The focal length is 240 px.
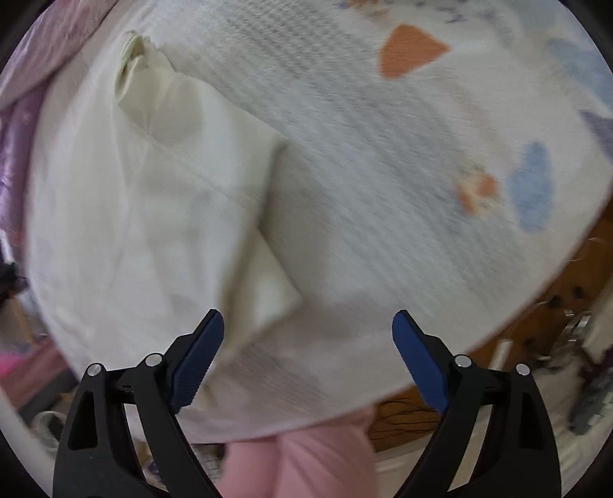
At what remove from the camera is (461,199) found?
0.334 ft

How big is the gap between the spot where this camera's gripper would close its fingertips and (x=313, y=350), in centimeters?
3.2

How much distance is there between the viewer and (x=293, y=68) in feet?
0.317

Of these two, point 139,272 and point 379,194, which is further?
point 139,272

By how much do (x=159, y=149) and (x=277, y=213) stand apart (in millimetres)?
90

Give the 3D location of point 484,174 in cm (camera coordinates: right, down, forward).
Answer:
(9.4, -3.9, 9.4)

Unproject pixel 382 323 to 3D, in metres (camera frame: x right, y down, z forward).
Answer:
(0.045, 0.043, 0.129)

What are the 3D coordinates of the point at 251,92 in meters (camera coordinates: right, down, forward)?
(-0.029, -0.084, 0.104)

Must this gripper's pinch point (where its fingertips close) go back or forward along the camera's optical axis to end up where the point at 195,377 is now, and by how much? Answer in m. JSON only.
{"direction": "back", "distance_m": 0.057}

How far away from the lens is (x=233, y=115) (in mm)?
109

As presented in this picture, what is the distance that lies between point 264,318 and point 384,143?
11.8 centimetres

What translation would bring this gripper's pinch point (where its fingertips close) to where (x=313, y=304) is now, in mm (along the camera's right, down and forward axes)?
(3, -5, 3)

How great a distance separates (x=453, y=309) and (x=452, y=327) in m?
0.014

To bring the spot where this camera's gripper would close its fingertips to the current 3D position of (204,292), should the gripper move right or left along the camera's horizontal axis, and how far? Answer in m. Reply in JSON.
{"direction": "left", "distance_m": 0.067}

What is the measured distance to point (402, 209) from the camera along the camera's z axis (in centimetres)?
10.8

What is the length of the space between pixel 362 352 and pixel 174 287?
5.30 inches

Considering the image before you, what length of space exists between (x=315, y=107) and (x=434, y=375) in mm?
126

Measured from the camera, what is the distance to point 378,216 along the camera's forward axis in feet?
0.364

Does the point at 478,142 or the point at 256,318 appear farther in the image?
the point at 256,318

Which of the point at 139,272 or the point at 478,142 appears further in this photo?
the point at 139,272

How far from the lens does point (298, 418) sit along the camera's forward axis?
0.579 ft

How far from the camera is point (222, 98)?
0.354 feet

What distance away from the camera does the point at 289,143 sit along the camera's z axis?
0.109 meters

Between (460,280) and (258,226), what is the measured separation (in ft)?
0.394

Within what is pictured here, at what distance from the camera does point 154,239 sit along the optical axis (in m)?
0.140
